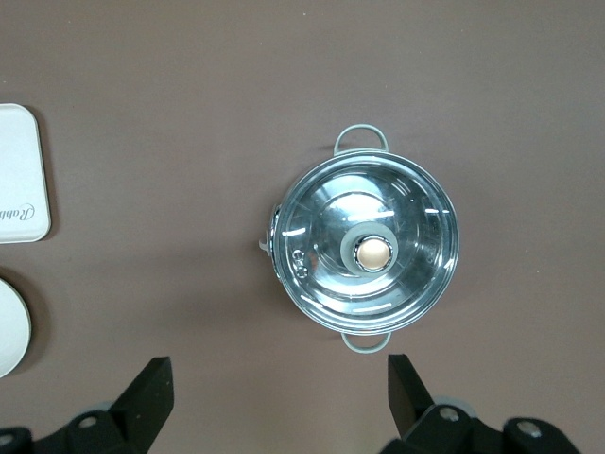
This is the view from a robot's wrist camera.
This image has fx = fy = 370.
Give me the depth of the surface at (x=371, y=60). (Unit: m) 0.571 meters.
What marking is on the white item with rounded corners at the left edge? Grey cursive lettering
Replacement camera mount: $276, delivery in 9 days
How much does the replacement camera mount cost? The replacement camera mount costs $276.
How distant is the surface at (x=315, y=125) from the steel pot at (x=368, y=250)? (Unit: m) 0.255 meters.
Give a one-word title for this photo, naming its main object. Pot
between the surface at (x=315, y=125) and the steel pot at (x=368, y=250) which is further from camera The surface at (x=315, y=125).
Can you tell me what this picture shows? A pot with a clear lid and two loop handles is seen from above on a plain brownish surface, with two white items at the left edge and black gripper parts at the bottom.
